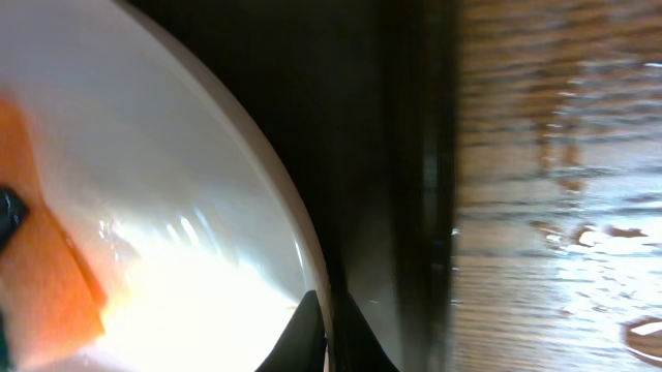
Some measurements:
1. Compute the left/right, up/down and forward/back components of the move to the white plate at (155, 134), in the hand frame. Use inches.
left by 2.0 inches, up by 1.7 inches and forward by 0.9 inches
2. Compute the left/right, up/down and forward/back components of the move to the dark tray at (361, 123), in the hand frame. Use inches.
right by 0.3 inches, up by 2.1 inches and forward by 0.1 inches
